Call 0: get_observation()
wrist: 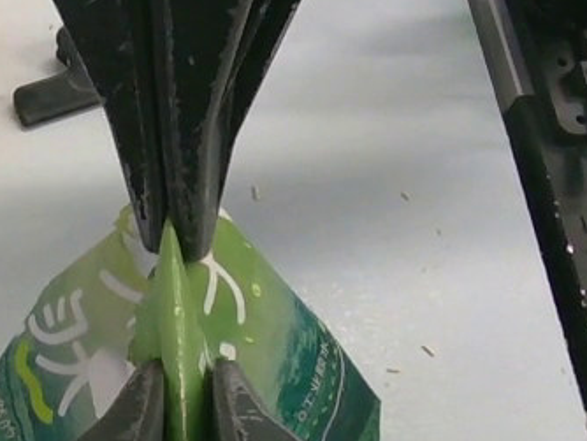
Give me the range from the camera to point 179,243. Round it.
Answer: 0.16 m
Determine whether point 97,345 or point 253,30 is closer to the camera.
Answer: point 253,30
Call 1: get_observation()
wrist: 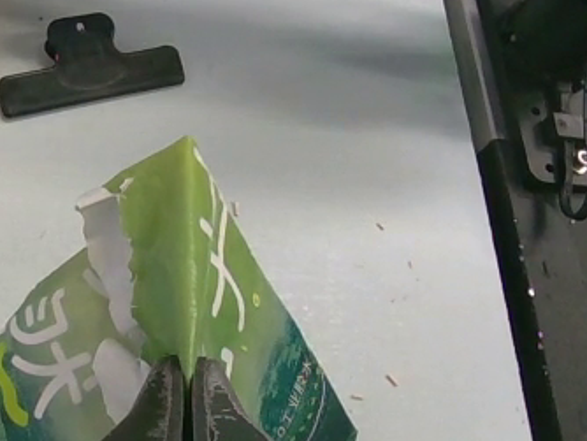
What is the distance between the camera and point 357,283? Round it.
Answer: 0.37 m
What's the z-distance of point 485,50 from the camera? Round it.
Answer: 0.48 m
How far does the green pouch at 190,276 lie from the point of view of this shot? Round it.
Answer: 0.15 m
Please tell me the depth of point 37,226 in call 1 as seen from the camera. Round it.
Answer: 0.32 m
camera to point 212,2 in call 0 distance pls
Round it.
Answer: 0.12 m
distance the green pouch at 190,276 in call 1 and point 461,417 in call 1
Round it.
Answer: 0.25 m
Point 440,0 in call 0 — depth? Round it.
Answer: 0.46 m
